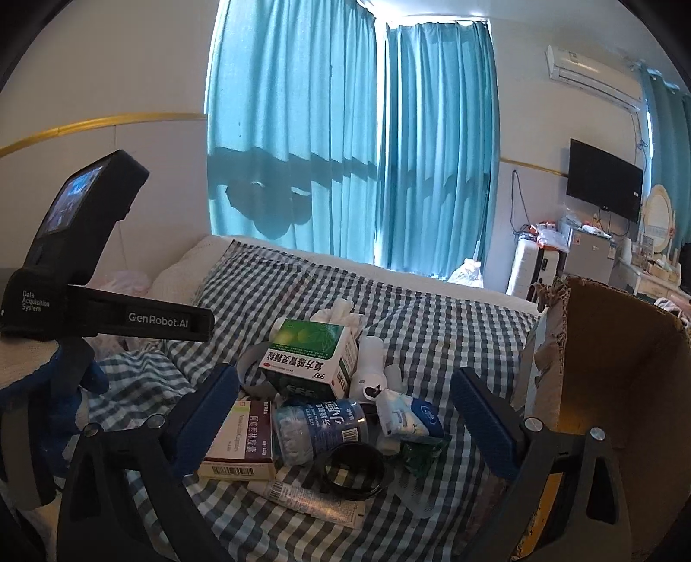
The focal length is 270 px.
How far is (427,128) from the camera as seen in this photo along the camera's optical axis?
179.1 centimetres

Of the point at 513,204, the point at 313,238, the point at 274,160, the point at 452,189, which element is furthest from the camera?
the point at 452,189

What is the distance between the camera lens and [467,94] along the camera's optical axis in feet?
4.94

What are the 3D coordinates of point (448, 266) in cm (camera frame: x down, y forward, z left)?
(-19.9, 214.3, -88.3)

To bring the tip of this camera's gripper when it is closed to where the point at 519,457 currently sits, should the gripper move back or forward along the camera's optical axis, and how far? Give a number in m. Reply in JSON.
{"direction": "back", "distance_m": 0.075}

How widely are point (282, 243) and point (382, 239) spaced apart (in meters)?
1.31

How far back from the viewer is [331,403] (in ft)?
0.83

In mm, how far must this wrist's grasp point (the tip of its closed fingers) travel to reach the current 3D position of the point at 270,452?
136

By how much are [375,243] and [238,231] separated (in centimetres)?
147.4

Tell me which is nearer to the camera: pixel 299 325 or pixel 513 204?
pixel 299 325

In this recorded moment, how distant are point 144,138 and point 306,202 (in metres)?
0.84

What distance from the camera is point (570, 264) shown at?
4.010ft

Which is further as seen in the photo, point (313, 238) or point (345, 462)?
point (313, 238)

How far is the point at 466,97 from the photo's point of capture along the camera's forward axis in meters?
1.52

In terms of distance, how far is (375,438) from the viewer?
0.24 metres

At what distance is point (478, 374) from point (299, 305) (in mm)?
301

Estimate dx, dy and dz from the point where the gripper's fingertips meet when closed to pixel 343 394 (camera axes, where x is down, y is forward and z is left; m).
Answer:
(0.079, 0.152, 0.001)

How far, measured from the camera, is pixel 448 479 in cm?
20.6

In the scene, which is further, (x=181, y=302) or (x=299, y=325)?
(x=181, y=302)

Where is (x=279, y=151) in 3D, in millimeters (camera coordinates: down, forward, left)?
(-597, 1020, 281)

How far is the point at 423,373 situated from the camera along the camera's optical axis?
1.001 ft

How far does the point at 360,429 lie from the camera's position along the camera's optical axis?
229 millimetres

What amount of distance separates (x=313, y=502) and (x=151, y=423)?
195 mm

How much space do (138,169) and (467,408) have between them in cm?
19.1

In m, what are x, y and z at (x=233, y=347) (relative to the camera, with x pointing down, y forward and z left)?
(0.088, 0.382, 0.170)

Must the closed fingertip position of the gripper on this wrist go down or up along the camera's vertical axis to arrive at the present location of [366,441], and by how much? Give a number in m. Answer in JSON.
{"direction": "down", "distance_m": 0.109}

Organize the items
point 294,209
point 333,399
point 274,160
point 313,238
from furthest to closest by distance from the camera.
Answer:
point 313,238, point 294,209, point 274,160, point 333,399
